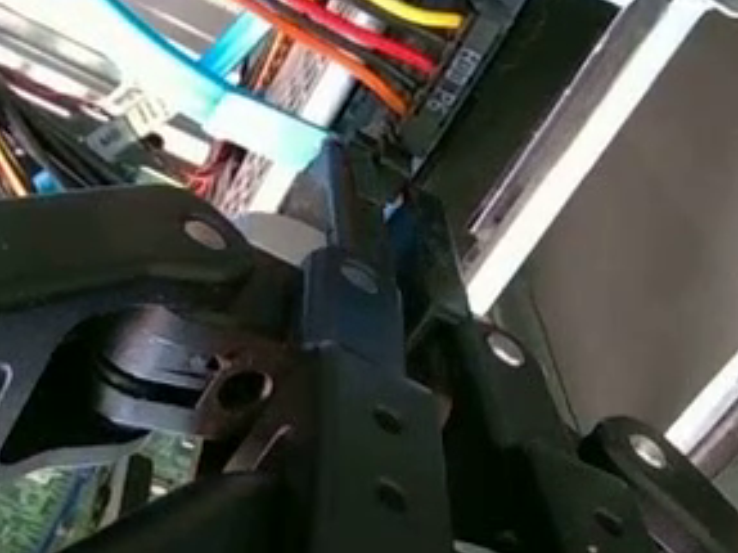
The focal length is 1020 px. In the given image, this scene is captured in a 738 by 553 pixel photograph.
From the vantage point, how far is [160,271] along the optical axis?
0.103 m

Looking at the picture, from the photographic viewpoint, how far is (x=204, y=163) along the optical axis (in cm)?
25.0

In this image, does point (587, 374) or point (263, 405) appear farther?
point (587, 374)

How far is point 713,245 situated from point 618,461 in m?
0.125

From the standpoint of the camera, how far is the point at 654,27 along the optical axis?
154 mm

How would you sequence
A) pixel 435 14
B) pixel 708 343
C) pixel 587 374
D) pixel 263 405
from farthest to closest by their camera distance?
pixel 587 374, pixel 708 343, pixel 435 14, pixel 263 405

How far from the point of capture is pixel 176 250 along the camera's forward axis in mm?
107

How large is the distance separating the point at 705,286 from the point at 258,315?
0.456 ft

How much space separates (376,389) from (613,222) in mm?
191

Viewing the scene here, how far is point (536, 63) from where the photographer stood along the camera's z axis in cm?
15.8

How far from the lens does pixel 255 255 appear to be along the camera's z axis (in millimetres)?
118

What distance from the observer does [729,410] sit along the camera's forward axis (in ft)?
0.568

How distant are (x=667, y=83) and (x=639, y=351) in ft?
0.262

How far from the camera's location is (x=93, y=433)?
110mm

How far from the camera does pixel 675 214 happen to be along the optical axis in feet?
0.809

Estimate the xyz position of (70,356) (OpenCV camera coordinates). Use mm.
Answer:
(-32, 8, 106)

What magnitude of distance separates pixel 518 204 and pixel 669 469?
6.3 cm

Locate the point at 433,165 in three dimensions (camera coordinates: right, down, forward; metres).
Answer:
(0.010, -0.018, 0.166)

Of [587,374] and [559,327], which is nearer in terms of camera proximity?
[587,374]

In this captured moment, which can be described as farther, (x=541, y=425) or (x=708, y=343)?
(x=708, y=343)

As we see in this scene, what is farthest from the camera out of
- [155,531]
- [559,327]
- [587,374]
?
[559,327]

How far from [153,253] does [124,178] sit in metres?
0.161

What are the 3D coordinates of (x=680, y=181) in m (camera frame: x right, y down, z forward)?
(0.074, -0.023, 0.250)
